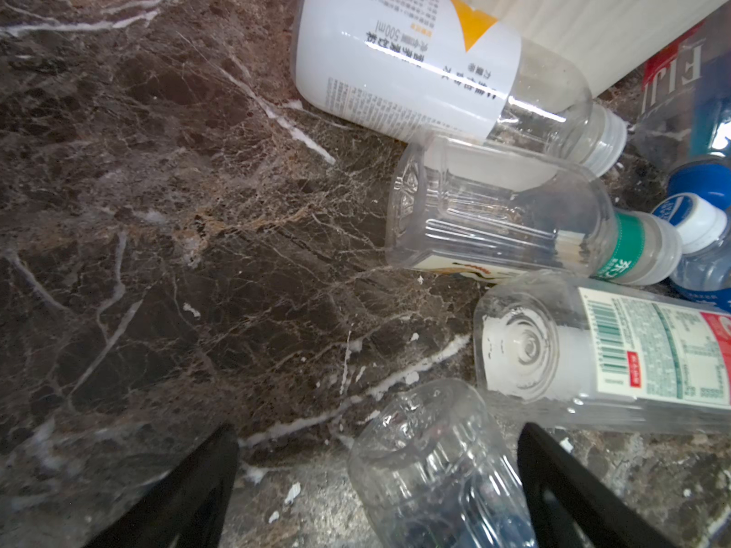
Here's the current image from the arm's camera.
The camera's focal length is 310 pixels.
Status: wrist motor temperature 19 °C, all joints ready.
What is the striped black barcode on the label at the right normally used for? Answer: Scanning to identify the product
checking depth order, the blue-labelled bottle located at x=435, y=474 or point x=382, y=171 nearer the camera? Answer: The blue-labelled bottle located at x=435, y=474.
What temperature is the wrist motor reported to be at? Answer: 19 °C
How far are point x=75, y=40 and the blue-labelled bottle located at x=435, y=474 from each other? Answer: Roughly 11.6 inches.
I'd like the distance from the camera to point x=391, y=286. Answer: About 7.0 inches from the camera.
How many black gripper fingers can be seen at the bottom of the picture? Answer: There are two black gripper fingers.
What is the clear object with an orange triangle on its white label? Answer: A plastic bottle
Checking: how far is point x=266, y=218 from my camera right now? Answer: That's 6.8 inches.
